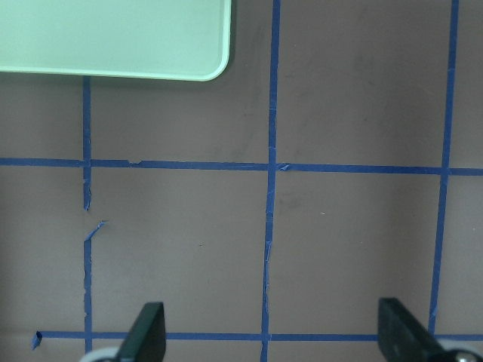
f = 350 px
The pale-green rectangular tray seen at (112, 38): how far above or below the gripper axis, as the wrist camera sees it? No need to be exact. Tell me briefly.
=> Move 0.21m up.
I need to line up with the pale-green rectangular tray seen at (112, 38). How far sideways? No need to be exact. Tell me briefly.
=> 0.18m to the left to line up with the pale-green rectangular tray seen at (112, 38).
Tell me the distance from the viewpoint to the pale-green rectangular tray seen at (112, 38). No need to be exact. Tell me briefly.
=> I'd estimate 0.44m.
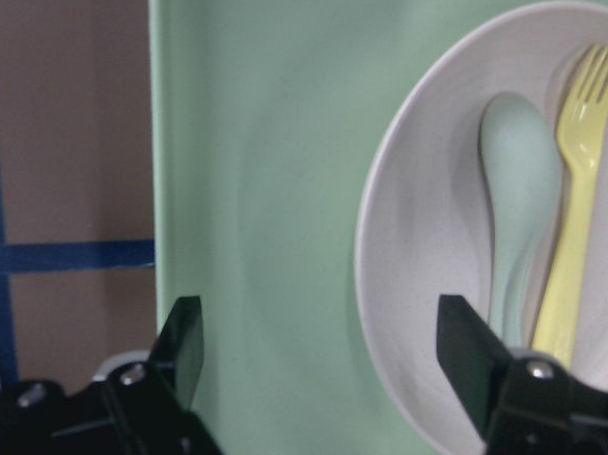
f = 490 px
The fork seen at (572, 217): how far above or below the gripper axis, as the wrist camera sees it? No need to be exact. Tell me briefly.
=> Move 0.02m up.
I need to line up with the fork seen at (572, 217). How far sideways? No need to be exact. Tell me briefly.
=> 0.12m to the right to line up with the fork seen at (572, 217).
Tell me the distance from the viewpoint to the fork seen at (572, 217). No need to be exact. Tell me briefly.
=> I'd estimate 0.22m.
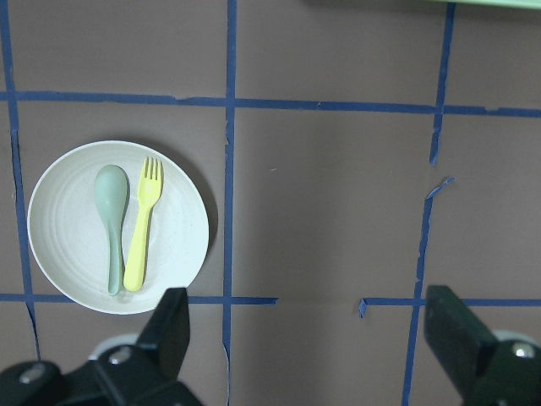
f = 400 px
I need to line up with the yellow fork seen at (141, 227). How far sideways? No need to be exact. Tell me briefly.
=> 0.17m to the left to line up with the yellow fork seen at (141, 227).
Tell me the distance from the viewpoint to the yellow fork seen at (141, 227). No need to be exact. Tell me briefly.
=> I'd estimate 0.45m.
